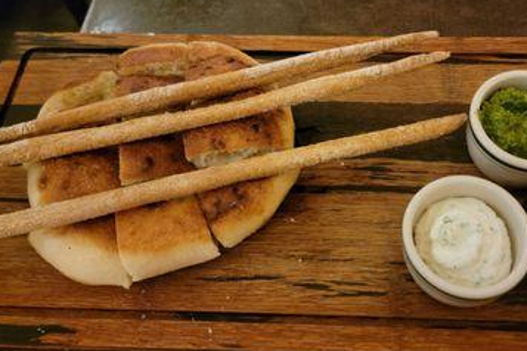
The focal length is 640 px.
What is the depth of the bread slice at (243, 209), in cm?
35.1
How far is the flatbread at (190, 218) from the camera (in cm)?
34.9
